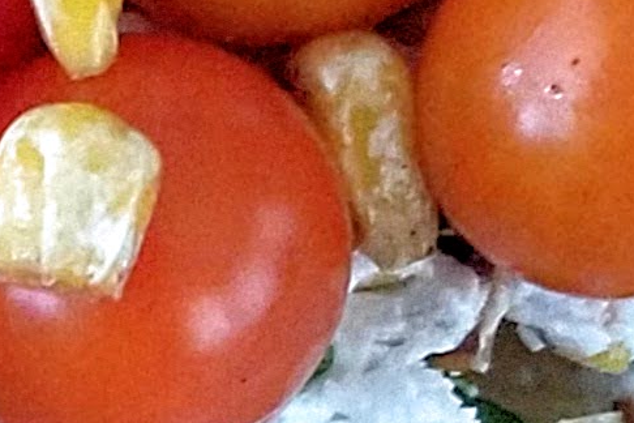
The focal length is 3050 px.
**Quick one: depth of the yellow corn kernel at x=369, y=141?**
183 mm

**Quick one: depth of the spot at pixel x=449, y=204?**
184 mm

**Quick one: depth of the spot at pixel x=95, y=417?**
174 mm

**Quick one: depth of the spot at pixel x=372, y=187?**
183 mm

**Work out how far the spot at pixel x=95, y=417 is from the yellow corn kernel at x=369, y=141.**
25 mm

**What's the 3D distance the spot at pixel x=372, y=187 to the spot at pixel x=449, y=204?**
5 mm

